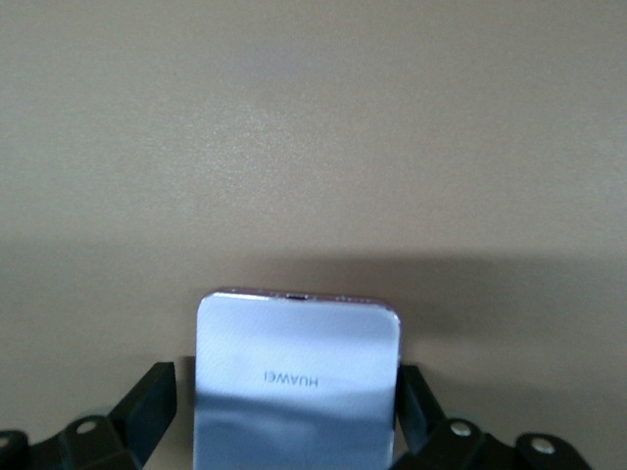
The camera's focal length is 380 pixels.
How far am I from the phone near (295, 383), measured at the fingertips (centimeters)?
2.9
